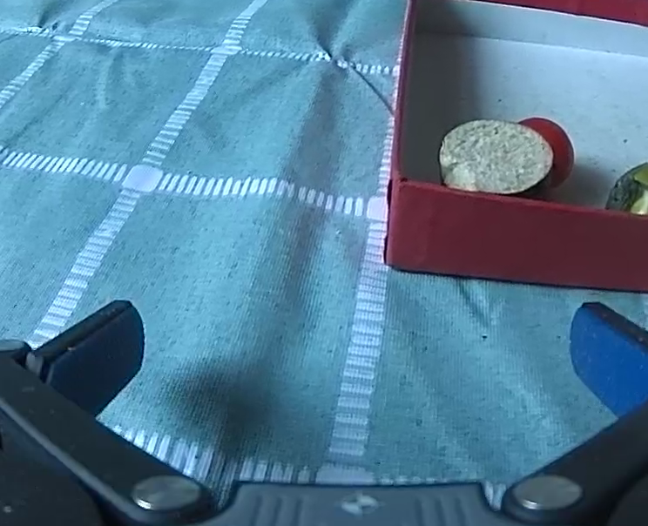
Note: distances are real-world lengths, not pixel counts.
Operator: What distance separates the spot at (62,90) from the spot at (144,64)?
Robot: 41 millimeters.
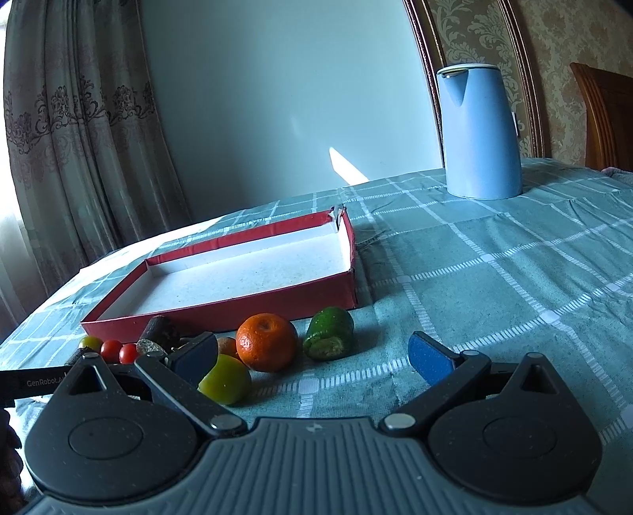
Operator: What distance separates the spot at (376,159) from the spot at (210,323)?
Robot: 982 millimeters.
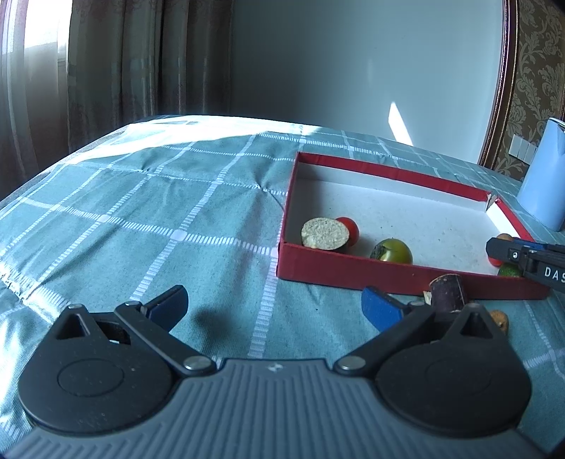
Operator: What distance separates the spot at (448,82) from the spot at (382,201)?
Robot: 917 millimeters.
